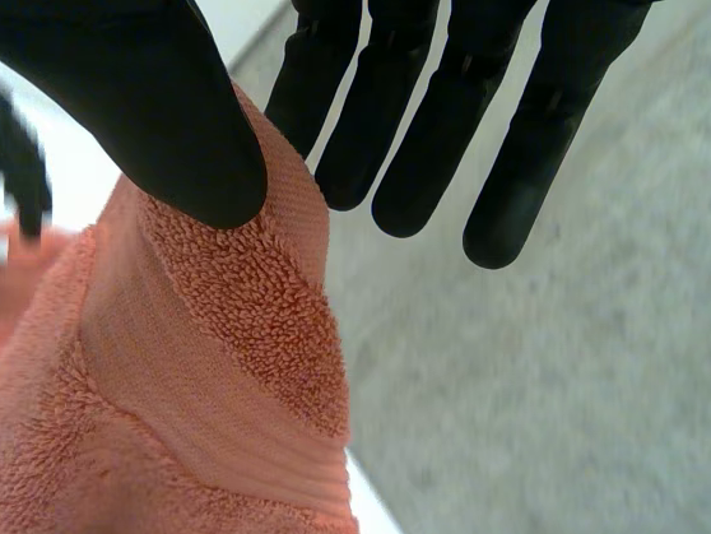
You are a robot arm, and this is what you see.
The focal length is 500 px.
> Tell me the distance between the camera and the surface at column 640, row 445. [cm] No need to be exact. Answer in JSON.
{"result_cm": 59}
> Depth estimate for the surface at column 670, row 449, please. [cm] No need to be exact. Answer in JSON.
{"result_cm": 58}
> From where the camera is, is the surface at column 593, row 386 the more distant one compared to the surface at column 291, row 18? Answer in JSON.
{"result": false}
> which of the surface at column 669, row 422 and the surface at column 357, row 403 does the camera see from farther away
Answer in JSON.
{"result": "surface at column 357, row 403"}
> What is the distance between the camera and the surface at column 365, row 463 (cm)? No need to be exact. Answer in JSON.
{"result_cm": 73}
